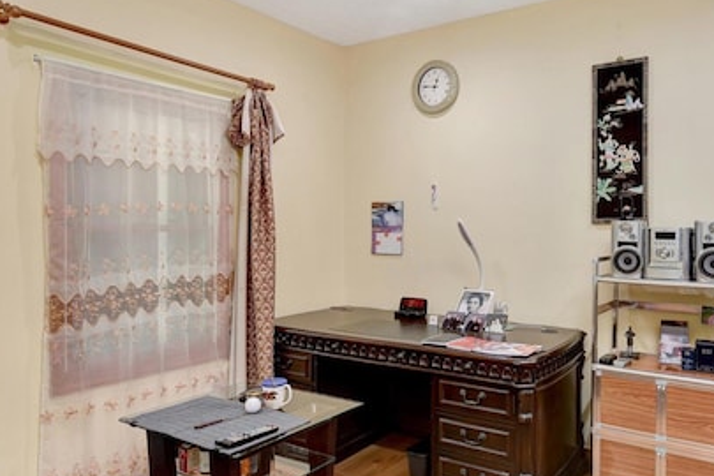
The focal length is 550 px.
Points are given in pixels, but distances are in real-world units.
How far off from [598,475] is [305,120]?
2765mm

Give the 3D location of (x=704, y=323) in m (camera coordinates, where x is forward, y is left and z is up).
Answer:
(2.59, -1.75, -0.43)

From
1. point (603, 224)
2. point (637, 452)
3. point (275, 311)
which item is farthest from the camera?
point (275, 311)

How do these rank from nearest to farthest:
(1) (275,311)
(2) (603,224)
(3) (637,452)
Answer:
1. (3) (637,452)
2. (2) (603,224)
3. (1) (275,311)

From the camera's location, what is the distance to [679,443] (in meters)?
2.33

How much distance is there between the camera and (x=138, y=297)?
9.52 feet

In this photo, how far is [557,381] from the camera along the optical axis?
104 inches

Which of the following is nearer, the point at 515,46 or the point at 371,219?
the point at 515,46

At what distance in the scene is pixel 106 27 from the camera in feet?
9.30

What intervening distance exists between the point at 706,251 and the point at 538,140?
3.80 feet

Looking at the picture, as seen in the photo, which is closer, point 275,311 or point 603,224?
point 603,224

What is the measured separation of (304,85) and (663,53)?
226cm

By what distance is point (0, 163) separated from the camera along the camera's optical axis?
2.54 metres

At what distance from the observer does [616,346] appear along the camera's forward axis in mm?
2863

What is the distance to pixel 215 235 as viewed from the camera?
324 centimetres

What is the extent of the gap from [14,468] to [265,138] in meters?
1.98

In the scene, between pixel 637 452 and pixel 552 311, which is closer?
pixel 637 452

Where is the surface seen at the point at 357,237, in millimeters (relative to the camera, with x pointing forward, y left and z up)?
(4066, -19, 11)

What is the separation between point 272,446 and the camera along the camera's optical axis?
215 cm

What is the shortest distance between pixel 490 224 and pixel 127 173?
2016 mm

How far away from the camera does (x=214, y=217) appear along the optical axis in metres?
3.23

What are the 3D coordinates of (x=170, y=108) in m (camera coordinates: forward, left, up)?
(3.03, 0.96, 0.68)

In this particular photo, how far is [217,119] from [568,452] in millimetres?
2647
